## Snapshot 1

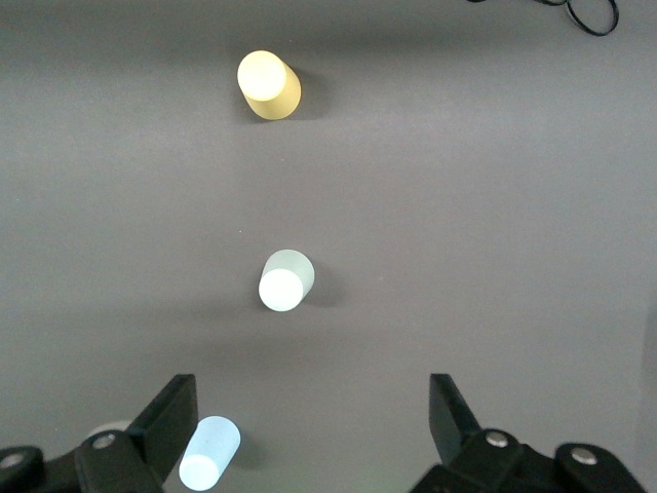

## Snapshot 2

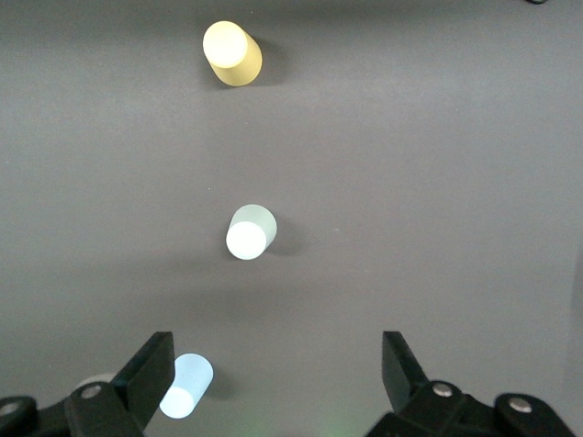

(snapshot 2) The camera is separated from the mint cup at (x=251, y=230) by 499 mm.
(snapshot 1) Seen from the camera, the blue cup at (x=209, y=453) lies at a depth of 562 mm.
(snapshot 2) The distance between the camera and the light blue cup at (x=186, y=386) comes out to 570 mm.
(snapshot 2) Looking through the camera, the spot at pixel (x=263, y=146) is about 559 mm away.
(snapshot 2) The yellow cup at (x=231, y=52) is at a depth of 451 mm.
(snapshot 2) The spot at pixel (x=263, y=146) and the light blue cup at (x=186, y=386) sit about 403 mm from each other.
